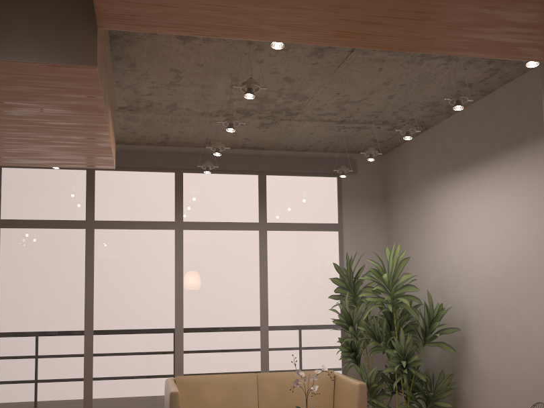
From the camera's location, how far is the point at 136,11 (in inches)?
99.8

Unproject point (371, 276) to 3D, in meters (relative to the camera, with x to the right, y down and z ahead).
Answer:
(0.98, 0.72, 5.83)

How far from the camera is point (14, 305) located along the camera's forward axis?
255 inches

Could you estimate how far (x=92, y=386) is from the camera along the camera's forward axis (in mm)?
6513

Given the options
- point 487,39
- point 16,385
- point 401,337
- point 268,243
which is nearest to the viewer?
point 487,39

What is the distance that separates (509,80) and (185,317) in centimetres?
421

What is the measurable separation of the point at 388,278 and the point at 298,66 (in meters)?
2.25

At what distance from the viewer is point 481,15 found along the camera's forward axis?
264 centimetres

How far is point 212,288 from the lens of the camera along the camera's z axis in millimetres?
6990

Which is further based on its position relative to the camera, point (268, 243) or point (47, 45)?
point (268, 243)

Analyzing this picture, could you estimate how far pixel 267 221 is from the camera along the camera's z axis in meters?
7.26

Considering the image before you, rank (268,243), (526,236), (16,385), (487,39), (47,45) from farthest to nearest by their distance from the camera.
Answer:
(268,243) > (16,385) > (526,236) > (487,39) > (47,45)

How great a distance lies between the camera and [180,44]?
4.31 meters

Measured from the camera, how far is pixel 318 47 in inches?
174

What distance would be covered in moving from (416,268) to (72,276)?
3.93m

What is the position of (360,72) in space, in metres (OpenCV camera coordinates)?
(0.72, -1.07, 4.90)

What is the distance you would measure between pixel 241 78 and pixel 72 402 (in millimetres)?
4088

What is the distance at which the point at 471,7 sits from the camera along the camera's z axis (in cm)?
257

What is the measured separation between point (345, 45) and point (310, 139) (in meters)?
4.02

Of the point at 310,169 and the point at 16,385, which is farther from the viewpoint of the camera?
the point at 310,169

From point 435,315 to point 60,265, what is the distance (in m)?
4.11

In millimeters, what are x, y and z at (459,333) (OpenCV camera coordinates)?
(1856, 1278, 5821)

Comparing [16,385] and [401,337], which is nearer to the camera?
[401,337]
